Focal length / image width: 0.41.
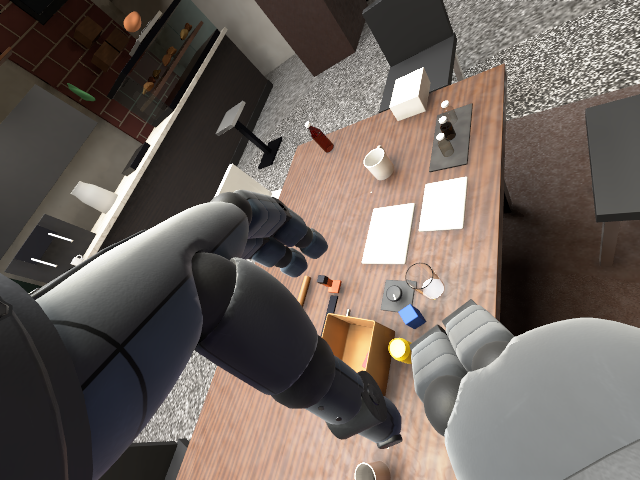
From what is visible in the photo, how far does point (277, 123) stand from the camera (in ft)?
13.138

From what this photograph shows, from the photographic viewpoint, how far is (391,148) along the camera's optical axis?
3.703 ft

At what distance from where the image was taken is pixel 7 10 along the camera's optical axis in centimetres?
391.8

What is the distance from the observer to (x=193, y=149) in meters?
3.794

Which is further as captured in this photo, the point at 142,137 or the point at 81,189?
the point at 142,137

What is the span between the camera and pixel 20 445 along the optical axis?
0.031 meters

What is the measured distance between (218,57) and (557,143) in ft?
14.552

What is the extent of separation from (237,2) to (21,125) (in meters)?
3.424

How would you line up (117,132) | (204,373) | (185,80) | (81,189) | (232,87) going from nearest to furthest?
1. (204,373)
2. (81,189)
3. (185,80)
4. (232,87)
5. (117,132)

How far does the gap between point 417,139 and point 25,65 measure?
590.3 cm

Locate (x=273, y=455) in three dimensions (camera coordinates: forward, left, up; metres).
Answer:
(0.857, 0.143, -0.664)

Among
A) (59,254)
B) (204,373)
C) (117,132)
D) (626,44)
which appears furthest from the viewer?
(117,132)

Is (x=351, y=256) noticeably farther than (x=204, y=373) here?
No

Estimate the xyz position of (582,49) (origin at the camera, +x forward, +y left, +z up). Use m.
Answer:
(1.608, -1.518, 1.102)

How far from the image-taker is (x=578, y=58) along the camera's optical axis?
1599mm

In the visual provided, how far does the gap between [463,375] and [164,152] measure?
413.8 centimetres

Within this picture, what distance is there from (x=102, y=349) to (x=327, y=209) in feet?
3.882

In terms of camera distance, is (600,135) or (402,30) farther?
(402,30)

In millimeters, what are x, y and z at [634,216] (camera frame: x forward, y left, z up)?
(807, -913, 68)

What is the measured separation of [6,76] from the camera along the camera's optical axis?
3934mm

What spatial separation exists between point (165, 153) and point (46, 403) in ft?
13.586

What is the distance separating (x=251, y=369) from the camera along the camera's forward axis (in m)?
0.073

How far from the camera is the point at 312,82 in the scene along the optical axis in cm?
385.8
